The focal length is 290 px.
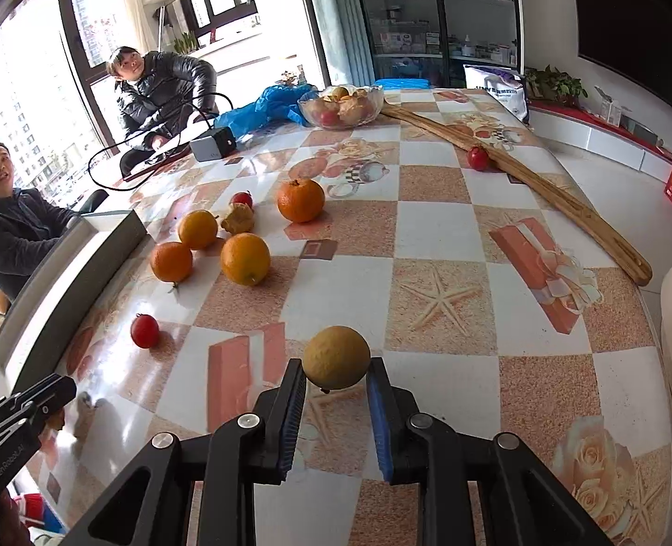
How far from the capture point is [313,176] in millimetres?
275

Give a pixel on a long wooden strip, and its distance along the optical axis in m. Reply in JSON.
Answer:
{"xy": [542, 189], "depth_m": 0.194}

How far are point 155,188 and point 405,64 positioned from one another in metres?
1.671

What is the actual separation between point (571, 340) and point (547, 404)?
0.043 m

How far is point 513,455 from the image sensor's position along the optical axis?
0.173 feet

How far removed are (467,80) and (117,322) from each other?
5.654ft

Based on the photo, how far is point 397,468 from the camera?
0.193ft

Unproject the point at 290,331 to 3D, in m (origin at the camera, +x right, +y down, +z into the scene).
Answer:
(-0.026, 0.033, 0.157)

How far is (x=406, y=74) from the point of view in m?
1.424

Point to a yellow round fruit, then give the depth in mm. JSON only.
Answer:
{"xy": [337, 356], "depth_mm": 99}

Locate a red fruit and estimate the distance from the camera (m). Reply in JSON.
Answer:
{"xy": [479, 156], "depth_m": 0.231}

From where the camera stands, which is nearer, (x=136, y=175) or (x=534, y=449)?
(x=534, y=449)

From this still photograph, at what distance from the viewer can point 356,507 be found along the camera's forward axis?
0.090 meters

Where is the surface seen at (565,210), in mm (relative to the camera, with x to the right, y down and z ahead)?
(183, -54, 172)

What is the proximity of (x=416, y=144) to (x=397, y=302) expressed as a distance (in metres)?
0.220

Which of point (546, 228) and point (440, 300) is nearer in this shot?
point (440, 300)

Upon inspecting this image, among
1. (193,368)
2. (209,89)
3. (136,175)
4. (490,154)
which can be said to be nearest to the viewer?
(193,368)

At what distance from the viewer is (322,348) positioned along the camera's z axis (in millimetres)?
101

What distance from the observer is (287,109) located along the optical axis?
16.24 inches

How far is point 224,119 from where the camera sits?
0.387 m
